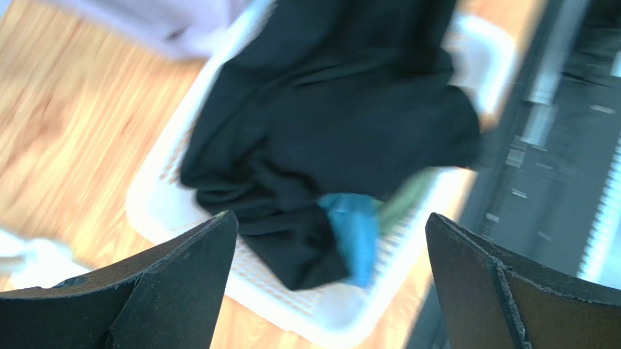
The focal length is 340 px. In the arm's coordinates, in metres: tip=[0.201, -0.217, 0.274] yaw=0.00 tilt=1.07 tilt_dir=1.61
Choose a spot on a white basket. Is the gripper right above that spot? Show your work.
White basket: at (331, 313)
Where the gripper would land: (348, 235)
Error right in the image ≈ -0.016 m
Error up in the image ≈ -0.072 m
Image right, in the arm's axes = (cos(yaw), sin(yaw)) = (cos(0.00), sin(0.00)) = (1.000, 0.000)
Image up, in the arm's axes = (-sin(yaw), cos(yaw)) = (0.000, 1.000)
Move = error right × image right + error up × image up = -0.016 × (1.000, 0.000) + (-0.072) × (0.000, 1.000) = (-0.016, -0.072) m
Goal = tip + move = (0.201, -0.217) + (-0.016, -0.072) = (0.185, -0.289) m
Distance to move = √((-0.016)² + (-0.072)²) = 0.074 m
Lined up (within 0.02 m)? 0.074 ≥ 0.02, so no
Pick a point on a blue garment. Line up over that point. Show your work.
Blue garment: at (347, 207)
Where the gripper would land: (348, 235)
Error right in the image ≈ 0.000 m
Error up in the image ≈ 0.026 m
Image right, in the arm's axes = (cos(yaw), sin(yaw)) = (cos(0.00), sin(0.00)) = (1.000, 0.000)
Image up, in the arm's axes = (-sin(yaw), cos(yaw)) = (0.000, 1.000)
Move = error right × image right + error up × image up = 0.000 × (1.000, 0.000) + 0.026 × (0.000, 1.000) = (0.000, 0.026) m
Goal = tip + move = (0.201, -0.217) + (0.000, 0.026) = (0.201, -0.191) m
Distance to move = √(0.000² + 0.026²) = 0.026 m
Already lined up (within 0.02 m)? 0.026 ≥ 0.02, so no
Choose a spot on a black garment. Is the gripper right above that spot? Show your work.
Black garment: at (336, 113)
Where the gripper would land: (348, 235)
Error right in the image ≈ -0.007 m
Error up in the image ≈ 0.097 m
Image right, in the arm's axes = (cos(yaw), sin(yaw)) = (cos(0.00), sin(0.00)) = (1.000, 0.000)
Image up, in the arm's axes = (-sin(yaw), cos(yaw)) = (0.000, 1.000)
Move = error right × image right + error up × image up = -0.007 × (1.000, 0.000) + 0.097 × (0.000, 1.000) = (-0.007, 0.097) m
Goal = tip + move = (0.201, -0.217) + (-0.007, 0.097) = (0.194, -0.120) m
Distance to move = √((-0.007)² + 0.097²) = 0.097 m
Lined up (within 0.02 m)? 0.097 ≥ 0.02, so no
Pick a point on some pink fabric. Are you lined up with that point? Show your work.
Pink fabric: at (176, 19)
Where the gripper would land: (348, 235)
Error right in the image ≈ -0.201 m
Error up in the image ≈ 0.249 m
Image right, in the arm's axes = (cos(yaw), sin(yaw)) = (cos(0.00), sin(0.00)) = (1.000, 0.000)
Image up, in the arm's axes = (-sin(yaw), cos(yaw)) = (0.000, 1.000)
Move = error right × image right + error up × image up = -0.201 × (1.000, 0.000) + 0.249 × (0.000, 1.000) = (-0.201, 0.249) m
Goal = tip + move = (0.201, -0.217) + (-0.201, 0.249) = (0.000, 0.032) m
Distance to move = √((-0.201)² + 0.249²) = 0.320 m
Lined up (within 0.02 m)? 0.320 ≥ 0.02, so no
